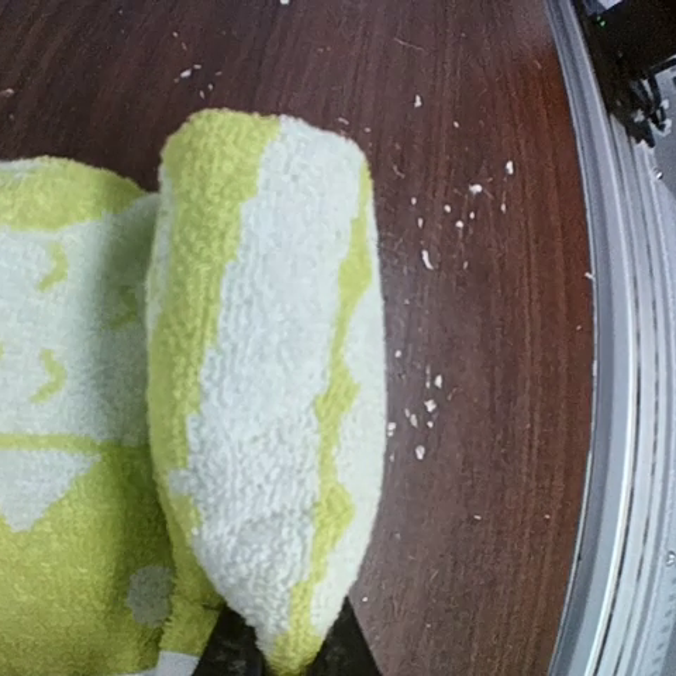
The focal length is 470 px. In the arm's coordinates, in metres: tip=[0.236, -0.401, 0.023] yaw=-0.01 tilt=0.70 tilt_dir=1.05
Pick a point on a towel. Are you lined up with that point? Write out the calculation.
Towel: at (106, 390)
Spot straight below the gripper: (257, 574)
Error right in the image ≈ -0.037 m
Error up in the image ≈ 0.043 m
Image right, in the arm's axes = (cos(yaw), sin(yaw)) = (cos(-0.01), sin(-0.01)) = (1.000, -0.010)
Image up, in the arm's axes = (-sin(yaw), cos(yaw)) = (0.010, 1.000)
Move = error right * image right + error up * image up = -0.037 * (1.000, -0.010) + 0.043 * (0.010, 1.000) = (-0.037, 0.043) m
New position = tip + move = (0.236, -0.401) + (-0.037, 0.043) = (0.199, -0.358) m
Distance to move = sqrt((-0.037)^2 + 0.043^2) = 0.057 m
Lined up (within 0.02 m)? 0.057 >= 0.02, so no
